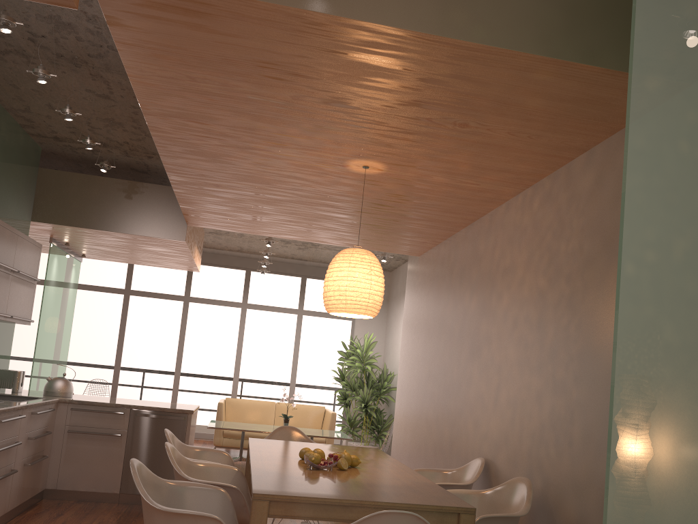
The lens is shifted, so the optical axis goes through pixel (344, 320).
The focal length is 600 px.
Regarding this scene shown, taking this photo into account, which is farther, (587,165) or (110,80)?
(110,80)

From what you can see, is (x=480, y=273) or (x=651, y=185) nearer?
(x=651, y=185)

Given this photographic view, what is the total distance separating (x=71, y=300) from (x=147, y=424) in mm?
3340

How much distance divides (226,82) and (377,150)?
3.59ft

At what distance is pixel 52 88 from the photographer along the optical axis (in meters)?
4.80

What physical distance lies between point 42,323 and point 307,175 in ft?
14.1

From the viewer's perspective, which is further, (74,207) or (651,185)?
(74,207)

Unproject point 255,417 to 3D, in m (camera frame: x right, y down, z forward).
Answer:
(-1.41, 1.54, 9.51)

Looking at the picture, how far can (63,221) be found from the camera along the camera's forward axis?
6260mm

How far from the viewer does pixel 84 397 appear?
5.89m

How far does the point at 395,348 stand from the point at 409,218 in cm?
529

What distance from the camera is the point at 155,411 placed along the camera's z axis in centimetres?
559

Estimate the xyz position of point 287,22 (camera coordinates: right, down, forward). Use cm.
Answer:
(-24, -124, 251)

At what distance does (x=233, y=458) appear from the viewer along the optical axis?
8095 millimetres

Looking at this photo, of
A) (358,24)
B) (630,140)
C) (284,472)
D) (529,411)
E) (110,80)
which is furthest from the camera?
(110,80)

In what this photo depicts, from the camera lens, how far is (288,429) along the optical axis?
5.42 meters

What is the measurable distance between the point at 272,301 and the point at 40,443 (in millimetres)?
6152

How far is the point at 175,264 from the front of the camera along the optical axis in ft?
26.5

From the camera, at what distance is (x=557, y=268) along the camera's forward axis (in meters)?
3.69

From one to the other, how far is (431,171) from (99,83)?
2653 millimetres

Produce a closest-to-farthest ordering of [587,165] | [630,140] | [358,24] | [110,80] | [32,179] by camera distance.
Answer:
[630,140] < [358,24] < [587,165] < [110,80] < [32,179]

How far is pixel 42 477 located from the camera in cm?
527

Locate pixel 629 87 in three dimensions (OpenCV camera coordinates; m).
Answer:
(0.68, -0.56, 1.44)
